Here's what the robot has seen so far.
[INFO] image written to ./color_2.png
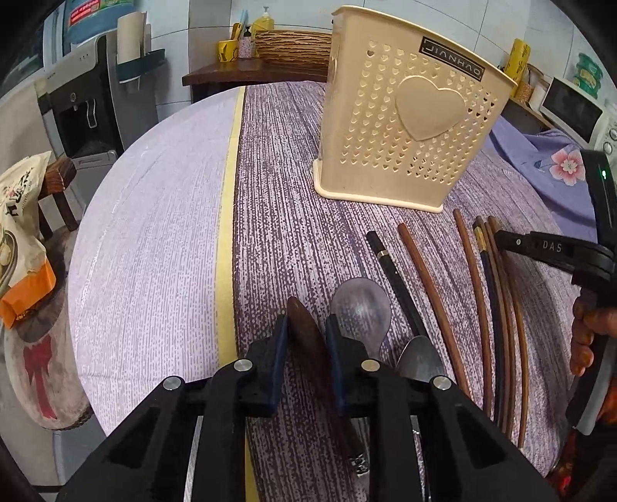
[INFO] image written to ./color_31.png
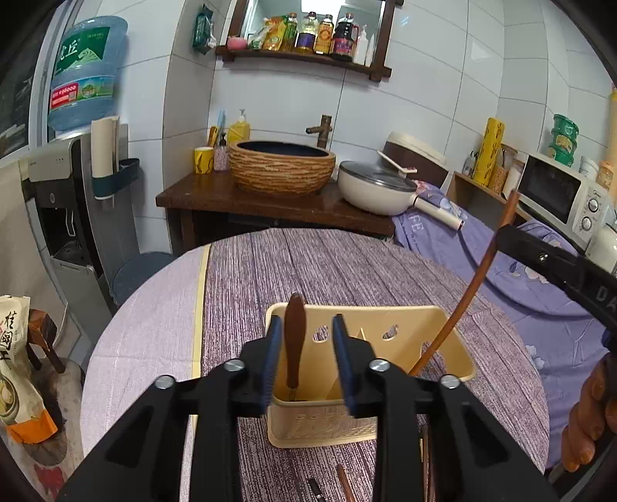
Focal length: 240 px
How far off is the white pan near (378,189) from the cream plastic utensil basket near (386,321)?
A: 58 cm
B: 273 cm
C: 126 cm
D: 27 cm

A

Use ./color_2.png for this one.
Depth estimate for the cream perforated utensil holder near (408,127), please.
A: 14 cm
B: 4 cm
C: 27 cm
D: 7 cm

A

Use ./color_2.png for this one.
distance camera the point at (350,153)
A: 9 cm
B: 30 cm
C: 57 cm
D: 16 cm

D

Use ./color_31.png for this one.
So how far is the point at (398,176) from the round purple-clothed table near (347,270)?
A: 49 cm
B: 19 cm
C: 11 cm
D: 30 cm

A

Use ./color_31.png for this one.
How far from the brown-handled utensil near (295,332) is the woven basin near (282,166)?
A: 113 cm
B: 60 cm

B

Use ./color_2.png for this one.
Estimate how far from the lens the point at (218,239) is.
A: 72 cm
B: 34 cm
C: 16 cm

C

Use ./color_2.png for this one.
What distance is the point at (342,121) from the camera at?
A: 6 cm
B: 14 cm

B

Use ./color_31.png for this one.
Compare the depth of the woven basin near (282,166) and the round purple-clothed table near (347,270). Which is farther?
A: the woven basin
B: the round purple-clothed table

A

